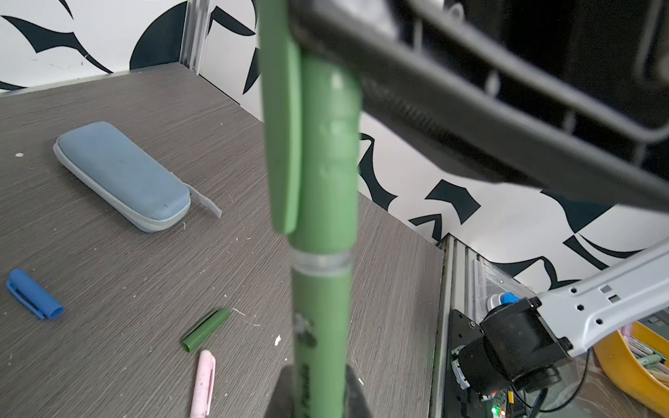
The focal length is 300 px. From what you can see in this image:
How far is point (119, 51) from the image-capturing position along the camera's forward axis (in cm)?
55.7

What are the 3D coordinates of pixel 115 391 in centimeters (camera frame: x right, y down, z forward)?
(-19.6, 15.2, 25.4)

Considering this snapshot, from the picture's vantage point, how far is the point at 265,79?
44 millimetres

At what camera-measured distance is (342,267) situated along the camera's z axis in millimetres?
52

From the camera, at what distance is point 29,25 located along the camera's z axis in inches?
16.17

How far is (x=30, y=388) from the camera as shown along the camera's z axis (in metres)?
0.23

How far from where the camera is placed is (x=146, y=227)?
0.35 metres

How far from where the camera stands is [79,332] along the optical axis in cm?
26.8

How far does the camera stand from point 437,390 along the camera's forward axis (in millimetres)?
418

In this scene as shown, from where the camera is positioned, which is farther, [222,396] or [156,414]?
[222,396]

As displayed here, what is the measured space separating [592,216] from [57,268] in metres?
0.84

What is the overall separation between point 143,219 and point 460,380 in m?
0.46

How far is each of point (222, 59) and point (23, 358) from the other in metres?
0.65

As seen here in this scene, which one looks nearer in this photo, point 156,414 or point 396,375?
point 156,414

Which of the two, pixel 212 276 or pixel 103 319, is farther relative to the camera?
pixel 212 276

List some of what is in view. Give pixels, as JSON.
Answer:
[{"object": "green pen", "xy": [320, 323]}]

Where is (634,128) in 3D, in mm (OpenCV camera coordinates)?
(48, -12, 52)

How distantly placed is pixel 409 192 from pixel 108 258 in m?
0.57
